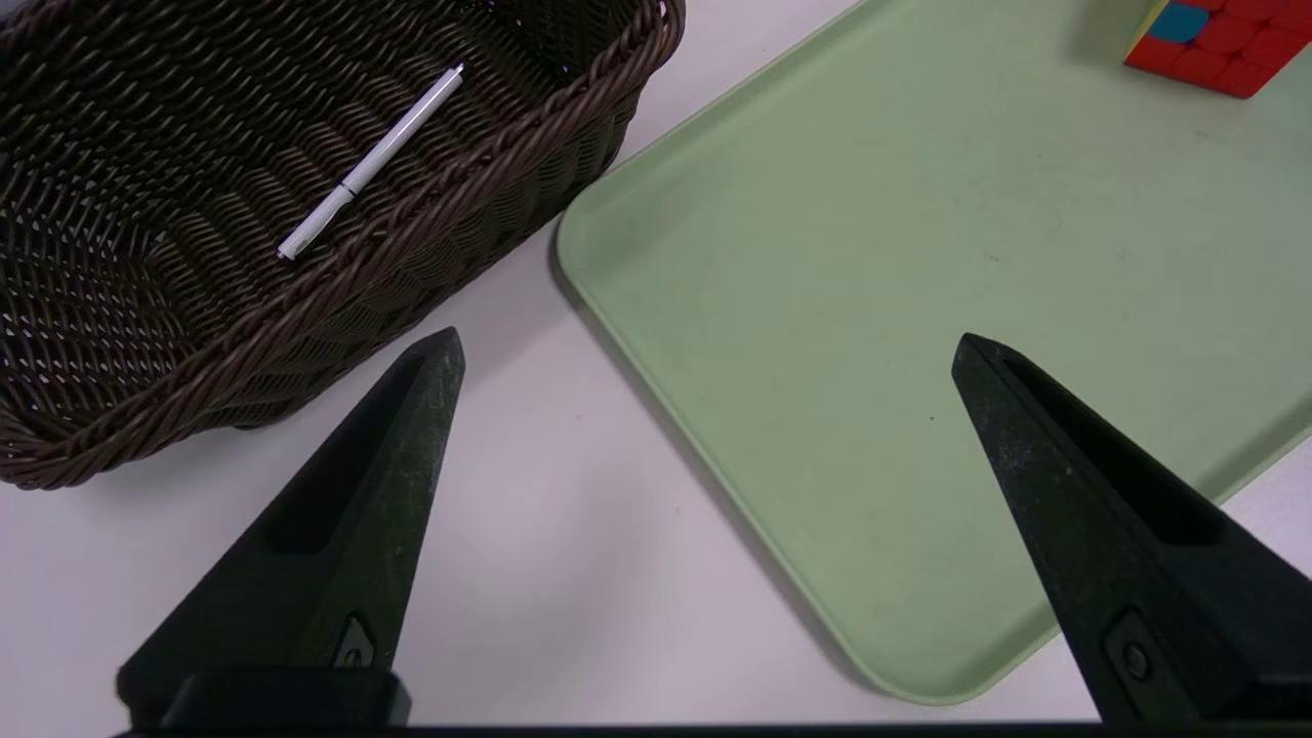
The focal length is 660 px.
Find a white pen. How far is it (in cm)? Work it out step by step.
Pixel: (374, 158)
Endpoints: (282, 257), (463, 68)
Apparent size = √((463 - 282)² + (257 - 68)²) = 262 px
True size ≈ 13.4 cm
Depth = focal length · true size / apparent size = 660 · 13.4 / 262 = 33.8 cm
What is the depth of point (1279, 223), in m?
0.28
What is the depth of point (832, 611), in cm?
26.2
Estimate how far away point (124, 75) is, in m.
0.30
